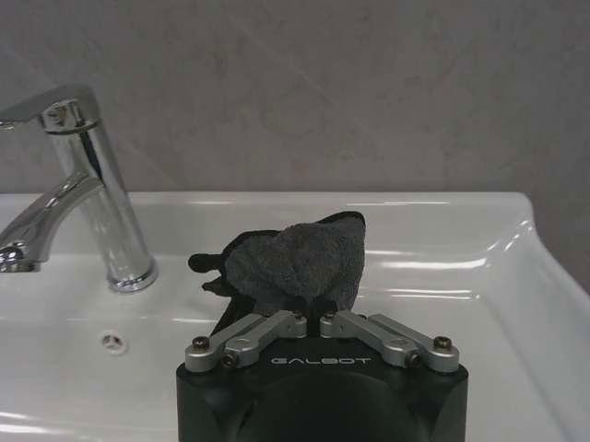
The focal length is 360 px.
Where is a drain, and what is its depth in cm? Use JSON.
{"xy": [113, 343], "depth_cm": 33.8}
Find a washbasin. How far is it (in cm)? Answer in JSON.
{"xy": [459, 267], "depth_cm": 35.6}
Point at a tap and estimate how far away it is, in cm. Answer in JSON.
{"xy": [66, 110], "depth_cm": 26.2}
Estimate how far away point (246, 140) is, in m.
0.365
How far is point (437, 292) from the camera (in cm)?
34.0
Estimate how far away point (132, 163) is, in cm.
38.4
